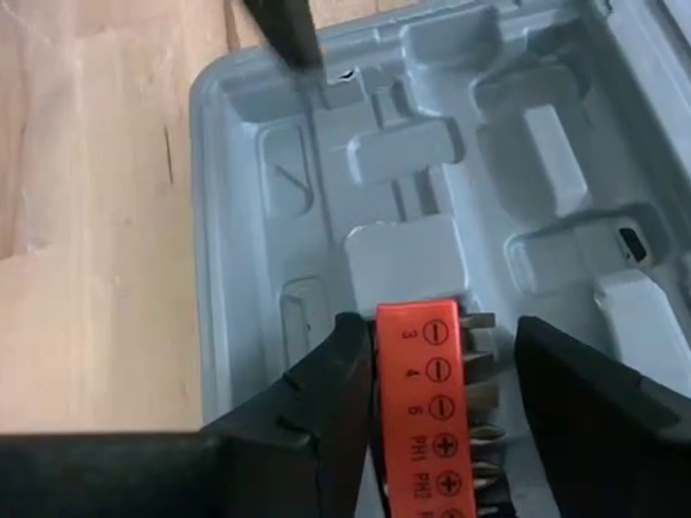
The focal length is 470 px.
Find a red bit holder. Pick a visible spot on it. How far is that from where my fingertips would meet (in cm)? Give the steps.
Where the fingertips would meet: pixel (452, 339), depth ≈ 10.9 cm
Red bit holder: pixel (434, 396), depth ≈ 9.8 cm
Ahead = object depth - fingertip depth = 9.8 - 10.9 = -1.1 cm
Right of the fingertips ≈ -0.5 cm
Down from the fingertips ≈ 1.0 cm
Total distance = √(ahead² + right² + down²) = √((-1.1)² + (-0.5)² + 1.0²) = 1.6 cm
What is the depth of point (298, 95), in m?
0.141
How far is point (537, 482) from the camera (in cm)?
10.2
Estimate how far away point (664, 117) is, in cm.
11.8
